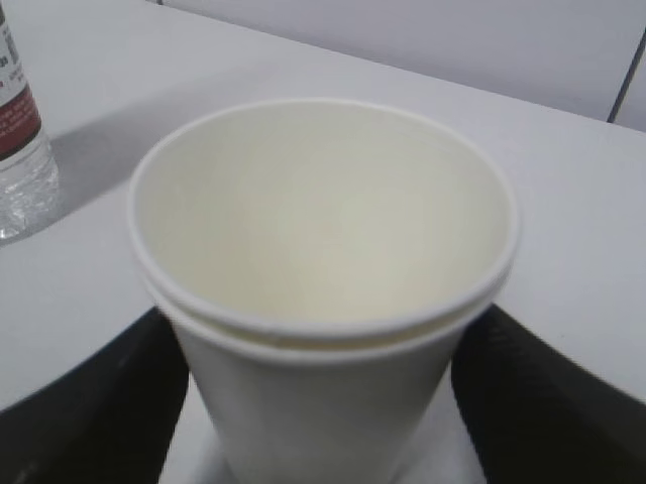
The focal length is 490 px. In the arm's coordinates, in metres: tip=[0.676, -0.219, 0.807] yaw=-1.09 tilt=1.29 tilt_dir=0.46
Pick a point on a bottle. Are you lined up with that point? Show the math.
Bottle: pixel (27, 165)
Spot straight below the gripper: (308, 419)
Error right in the picture ≈ -0.114 m
Error up in the picture ≈ 0.093 m
Picture right, in the arm's axes = (cos(yaw), sin(yaw)) = (cos(-1.09), sin(-1.09)) = (0.462, -0.887)
Picture up, in the arm's axes = (-sin(yaw), cos(yaw)) = (0.887, 0.462)
Move = error right × picture right + error up × picture up = -0.114 × (0.462, -0.887) + 0.093 × (0.887, 0.462) = (0.030, 0.144) m
Goal = tip + move = (0.676, -0.219) + (0.030, 0.144) = (0.706, -0.075) m
Distance to move = √(0.030² + 0.144²) = 0.147 m
Lined up (within 0.02 m)? 0.147 ≥ 0.02, so no
